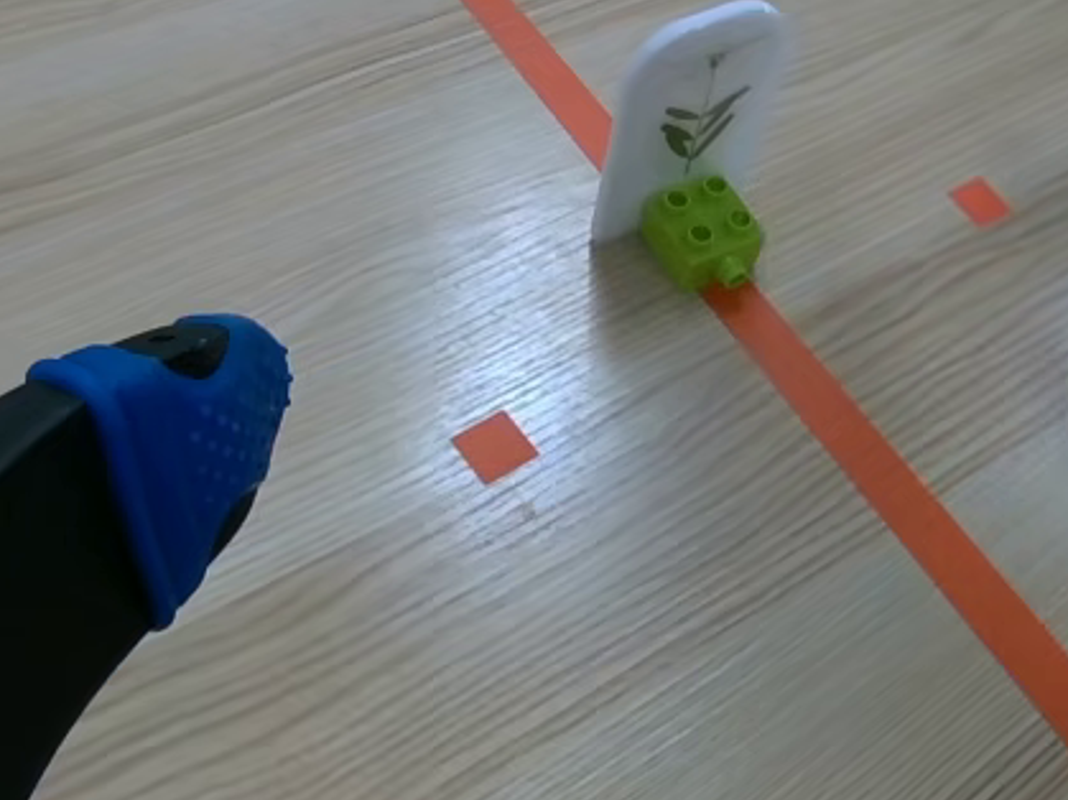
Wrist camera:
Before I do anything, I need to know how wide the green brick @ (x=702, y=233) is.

~3.4 centimeters

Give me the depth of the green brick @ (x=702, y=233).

~34.3 centimeters

